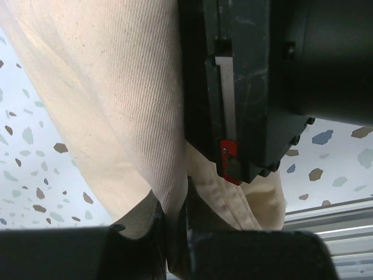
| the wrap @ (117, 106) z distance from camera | 7.9 cm. |
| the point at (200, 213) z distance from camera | 8.7 cm. |
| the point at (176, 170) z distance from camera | 8.9 cm. |
